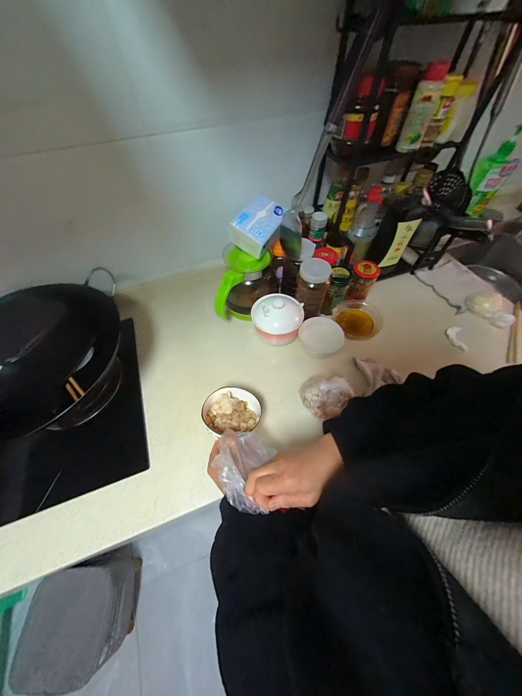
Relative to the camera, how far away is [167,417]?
52.7 centimetres

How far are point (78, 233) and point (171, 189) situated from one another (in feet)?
0.85

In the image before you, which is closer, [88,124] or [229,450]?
[229,450]

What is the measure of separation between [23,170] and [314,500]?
794 mm

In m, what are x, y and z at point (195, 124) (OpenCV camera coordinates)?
(-0.126, -0.434, 0.457)

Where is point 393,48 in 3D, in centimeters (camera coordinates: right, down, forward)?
(22.6, -51.0, 40.1)

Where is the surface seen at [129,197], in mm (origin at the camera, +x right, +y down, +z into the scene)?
(-295, -337, 528)

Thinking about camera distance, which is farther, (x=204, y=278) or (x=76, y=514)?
(x=204, y=278)

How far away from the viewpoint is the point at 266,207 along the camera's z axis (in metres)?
0.54

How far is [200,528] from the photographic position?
3.286 ft

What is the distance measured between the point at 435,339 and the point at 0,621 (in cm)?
165.1

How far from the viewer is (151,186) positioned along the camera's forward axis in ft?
1.68

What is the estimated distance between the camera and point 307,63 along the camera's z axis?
466mm

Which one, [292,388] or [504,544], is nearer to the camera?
[504,544]

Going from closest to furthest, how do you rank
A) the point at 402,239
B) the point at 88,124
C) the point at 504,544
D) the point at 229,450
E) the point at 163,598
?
the point at 504,544, the point at 229,450, the point at 88,124, the point at 402,239, the point at 163,598

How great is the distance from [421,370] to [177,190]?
0.73 m

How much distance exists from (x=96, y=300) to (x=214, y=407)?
363mm

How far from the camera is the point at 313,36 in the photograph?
0.42 metres

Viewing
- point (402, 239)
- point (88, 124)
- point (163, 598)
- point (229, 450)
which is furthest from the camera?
point (163, 598)

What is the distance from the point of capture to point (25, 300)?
1.468 ft

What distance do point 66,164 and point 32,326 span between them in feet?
1.09

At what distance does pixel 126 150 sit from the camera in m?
0.45

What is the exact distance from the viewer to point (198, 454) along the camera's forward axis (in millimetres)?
492
